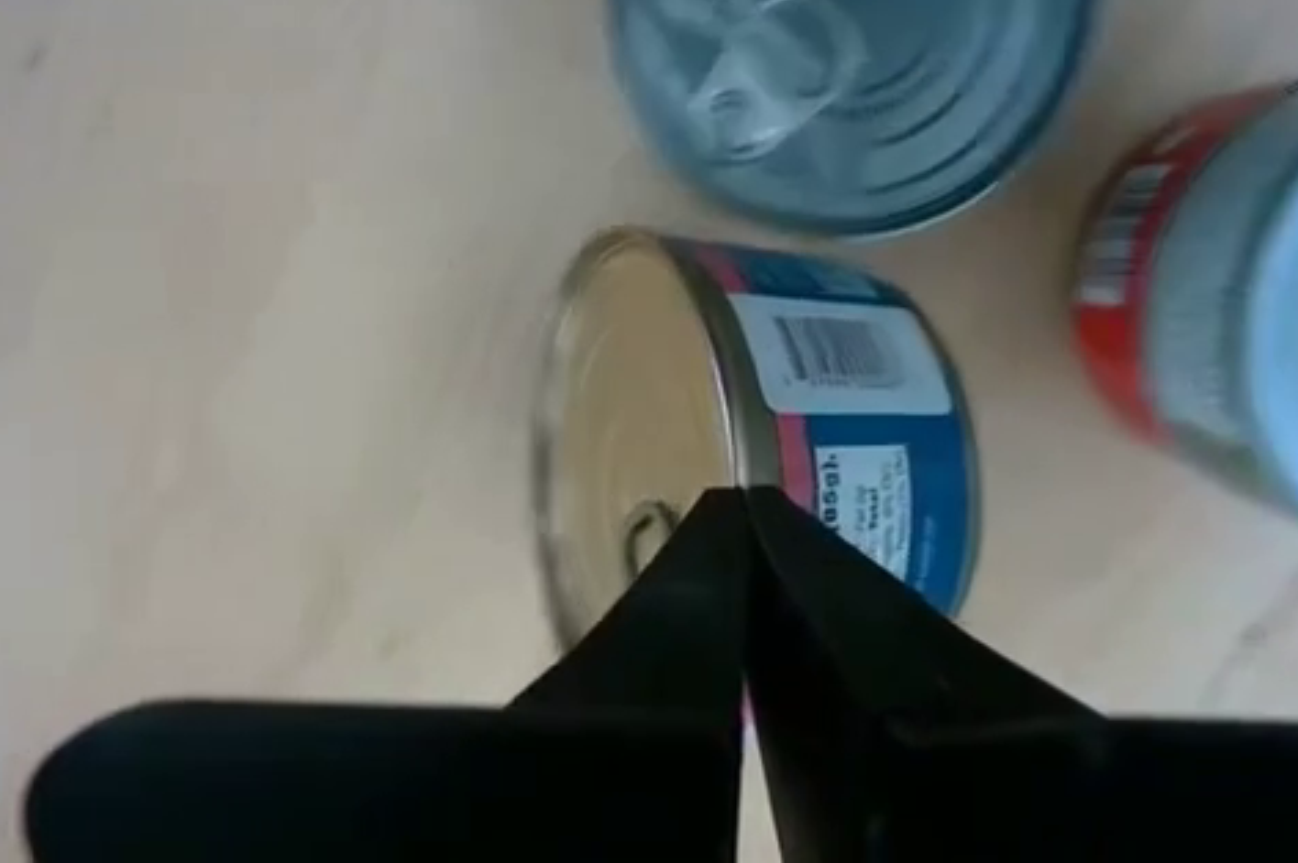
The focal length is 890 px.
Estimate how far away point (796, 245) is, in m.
0.192
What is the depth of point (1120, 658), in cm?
21.1
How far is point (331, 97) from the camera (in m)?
0.190
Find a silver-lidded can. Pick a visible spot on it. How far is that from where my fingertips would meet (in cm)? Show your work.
Where the fingertips would meet: pixel (714, 531), depth: about 11.0 cm
Silver-lidded can: pixel (848, 83), depth: about 15.9 cm
Ahead = object depth - fingertip depth = 15.9 - 11.0 = 4.9 cm
Right of the fingertips: about 2.9 cm
Down from the fingertips: about -7.2 cm
Straight-line distance = sqrt(ahead^2 + right^2 + down^2) = sqrt(4.9^2 + 2.9^2 + (-7.2)^2) = 9.2 cm
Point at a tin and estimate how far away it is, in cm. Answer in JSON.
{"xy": [749, 369], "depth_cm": 11.6}
